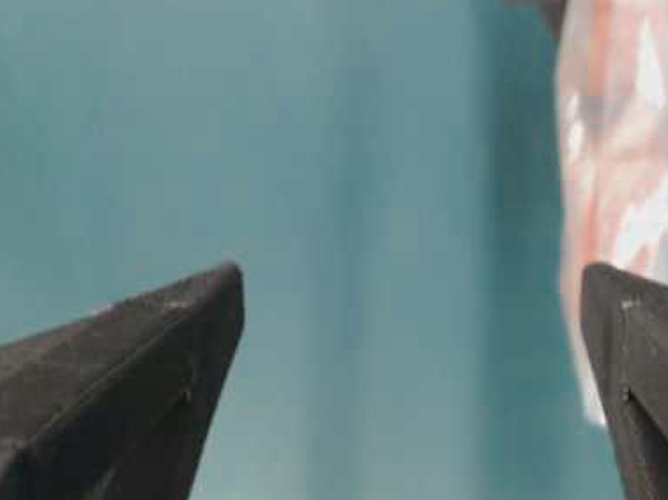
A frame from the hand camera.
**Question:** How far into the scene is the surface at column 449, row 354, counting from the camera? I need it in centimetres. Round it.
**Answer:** 43 cm.

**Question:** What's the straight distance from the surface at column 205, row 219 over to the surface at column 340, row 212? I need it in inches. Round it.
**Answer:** 2 in.

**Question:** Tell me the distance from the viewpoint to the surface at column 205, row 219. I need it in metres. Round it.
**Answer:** 0.44 m.

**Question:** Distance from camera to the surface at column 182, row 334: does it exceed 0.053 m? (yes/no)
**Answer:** Yes.

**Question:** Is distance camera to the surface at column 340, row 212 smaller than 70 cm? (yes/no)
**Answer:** Yes.

